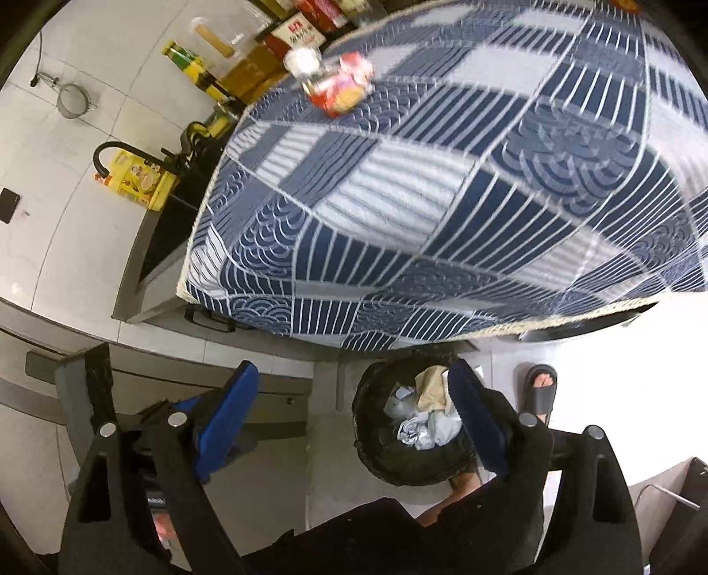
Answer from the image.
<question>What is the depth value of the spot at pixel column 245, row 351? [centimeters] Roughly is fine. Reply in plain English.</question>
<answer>In this image, the depth of the spot at pixel column 245, row 351 is roughly 93 cm.</answer>
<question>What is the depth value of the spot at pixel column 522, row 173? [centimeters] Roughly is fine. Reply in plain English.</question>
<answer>In this image, the depth of the spot at pixel column 522, row 173 is roughly 10 cm.</answer>
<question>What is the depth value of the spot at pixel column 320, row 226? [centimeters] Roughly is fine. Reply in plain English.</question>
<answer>In this image, the depth of the spot at pixel column 320, row 226 is roughly 17 cm.</answer>
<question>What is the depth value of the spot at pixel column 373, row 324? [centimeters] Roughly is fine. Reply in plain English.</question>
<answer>In this image, the depth of the spot at pixel column 373, row 324 is roughly 35 cm.</answer>
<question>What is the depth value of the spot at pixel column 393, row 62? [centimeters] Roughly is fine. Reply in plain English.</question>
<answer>In this image, the depth of the spot at pixel column 393, row 62 is roughly 20 cm.</answer>
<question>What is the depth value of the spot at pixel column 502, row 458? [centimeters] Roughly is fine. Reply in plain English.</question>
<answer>In this image, the depth of the spot at pixel column 502, row 458 is roughly 6 cm.</answer>
